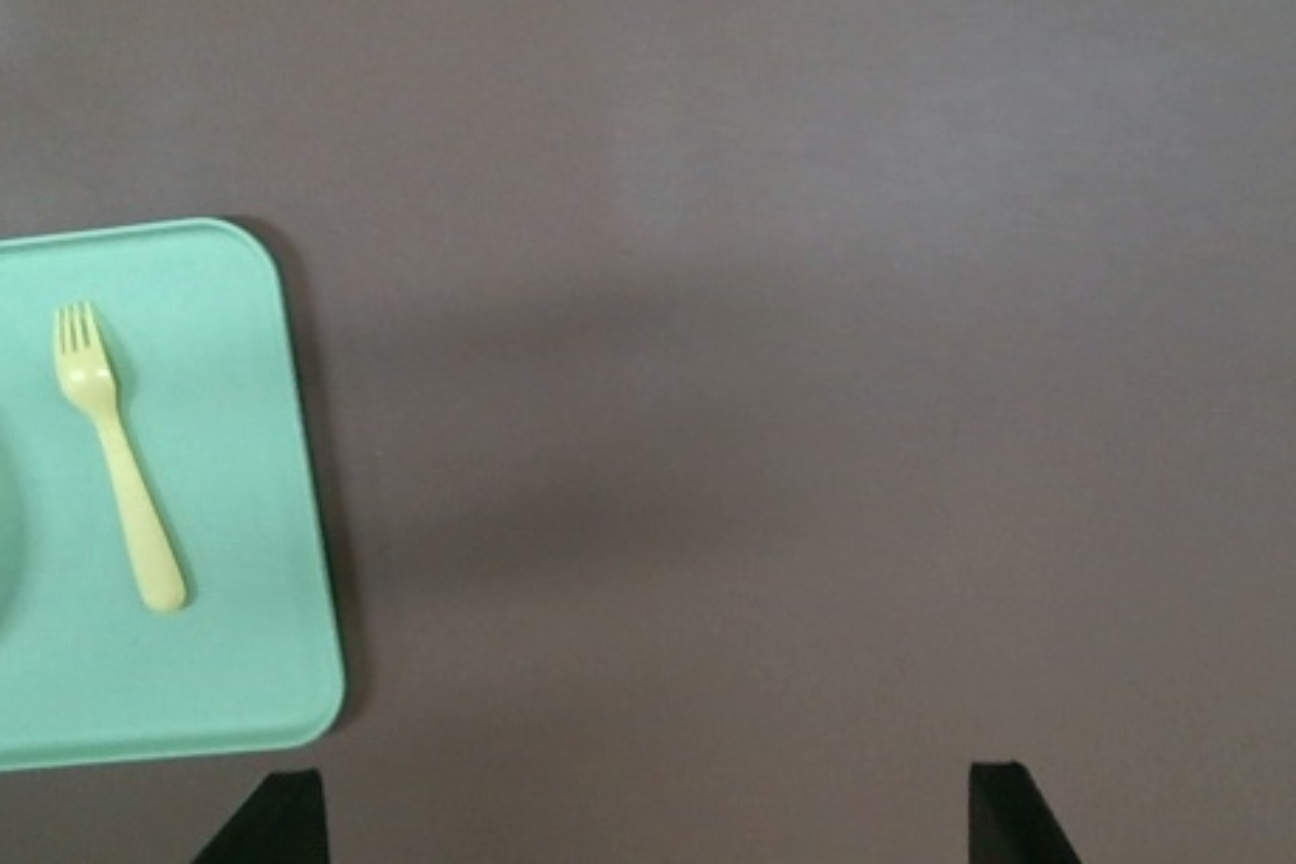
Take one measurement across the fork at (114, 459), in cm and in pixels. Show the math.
Real size ≈ 15.7 cm
Endpoints: (63, 306), (165, 611)
Size in the image = sqrt((165 - 63)^2 + (611 - 306)^2) = 322 px
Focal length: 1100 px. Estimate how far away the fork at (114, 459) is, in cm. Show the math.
Depth = focal length * real size / size in the image = 1100 * 15.7 / 322 = 53.6 cm
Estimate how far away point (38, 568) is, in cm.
54.4
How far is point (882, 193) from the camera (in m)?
0.50
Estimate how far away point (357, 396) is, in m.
0.53
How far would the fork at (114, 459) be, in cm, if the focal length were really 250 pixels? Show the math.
Depth = focal length * real size / size in the image = 250 * 15.7 / 322 = 12.2 cm
